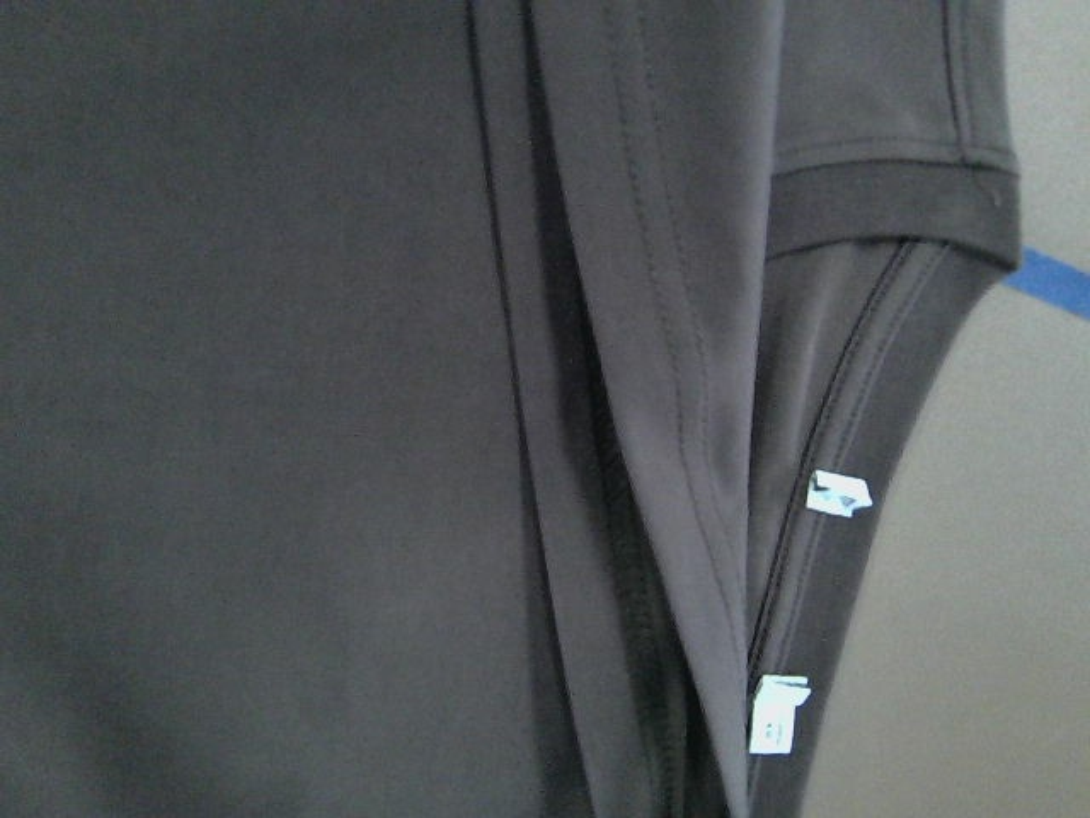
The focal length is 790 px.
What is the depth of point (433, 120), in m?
0.151
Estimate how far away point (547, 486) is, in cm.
16.8
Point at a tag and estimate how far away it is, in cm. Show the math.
Pixel: (838, 495)
Edges: (809, 489), (871, 501)
Size in pixels = √((871 - 809)² + (501 - 489)²) = 63 px
Physical size ≈ 1.5 cm
Depth = focal length × physical size / size in pixels = 790 × 1.5 / 63 = 18.8 cm
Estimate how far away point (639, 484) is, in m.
0.164
